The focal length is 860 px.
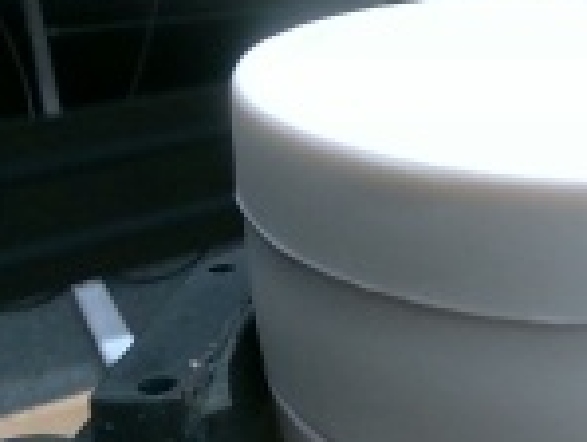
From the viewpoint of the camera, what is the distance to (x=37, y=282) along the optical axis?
0.25 m

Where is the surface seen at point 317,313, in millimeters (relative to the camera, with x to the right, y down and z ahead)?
(2, 7, 67)

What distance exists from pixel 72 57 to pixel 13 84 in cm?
31.8

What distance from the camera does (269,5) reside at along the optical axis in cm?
198.3

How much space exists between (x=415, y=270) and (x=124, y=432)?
0.03 m

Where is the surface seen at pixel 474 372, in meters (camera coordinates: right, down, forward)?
(0.013, 0.011, 0.060)

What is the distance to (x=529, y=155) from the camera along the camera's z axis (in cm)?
5.5

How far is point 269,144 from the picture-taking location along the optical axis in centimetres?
6.5

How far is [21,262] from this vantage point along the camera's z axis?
0.25 metres

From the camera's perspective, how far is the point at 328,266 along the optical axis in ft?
0.21

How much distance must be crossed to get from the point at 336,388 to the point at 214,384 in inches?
0.55

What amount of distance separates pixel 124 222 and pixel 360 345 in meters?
0.20

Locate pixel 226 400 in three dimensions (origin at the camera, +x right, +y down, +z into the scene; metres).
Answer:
(-0.006, 0.016, 0.080)

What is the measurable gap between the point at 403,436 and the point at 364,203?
19 millimetres

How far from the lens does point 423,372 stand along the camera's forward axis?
0.06 metres

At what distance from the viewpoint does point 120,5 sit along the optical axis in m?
1.89

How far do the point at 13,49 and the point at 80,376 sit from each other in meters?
0.75

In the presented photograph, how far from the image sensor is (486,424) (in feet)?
0.20
